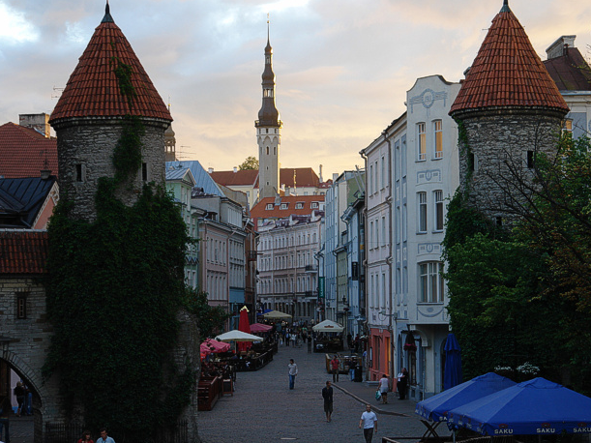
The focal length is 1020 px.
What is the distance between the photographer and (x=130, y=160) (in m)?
31.3

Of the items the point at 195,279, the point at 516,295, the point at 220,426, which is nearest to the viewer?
the point at 516,295

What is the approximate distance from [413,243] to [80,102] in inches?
732

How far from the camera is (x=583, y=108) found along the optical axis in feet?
146

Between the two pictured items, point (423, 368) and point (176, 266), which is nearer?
point (176, 266)

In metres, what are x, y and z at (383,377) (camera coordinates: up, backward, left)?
(-6.65, -43.37, -3.75)

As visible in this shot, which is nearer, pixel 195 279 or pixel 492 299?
pixel 492 299

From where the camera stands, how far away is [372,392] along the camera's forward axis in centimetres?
4997

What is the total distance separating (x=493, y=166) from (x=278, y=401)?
16.4m

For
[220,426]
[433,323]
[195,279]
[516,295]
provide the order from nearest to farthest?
[516,295] < [220,426] < [433,323] < [195,279]

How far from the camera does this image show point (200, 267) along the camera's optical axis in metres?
77.3

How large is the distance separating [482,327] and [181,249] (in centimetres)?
987

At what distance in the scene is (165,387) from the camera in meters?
31.0

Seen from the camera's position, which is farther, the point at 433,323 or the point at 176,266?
the point at 433,323

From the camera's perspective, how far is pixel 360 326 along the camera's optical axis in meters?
73.9

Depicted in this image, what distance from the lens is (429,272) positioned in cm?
4397

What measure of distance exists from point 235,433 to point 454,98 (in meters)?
17.8

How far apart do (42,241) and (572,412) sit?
17.9 meters

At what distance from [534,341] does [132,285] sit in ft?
39.9

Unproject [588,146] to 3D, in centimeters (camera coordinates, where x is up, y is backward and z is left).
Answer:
(212, -2861, -829)

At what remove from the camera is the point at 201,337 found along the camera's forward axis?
37.5 metres

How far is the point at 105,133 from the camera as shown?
104 feet

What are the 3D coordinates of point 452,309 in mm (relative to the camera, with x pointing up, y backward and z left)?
(-2844, -33021, -5089)
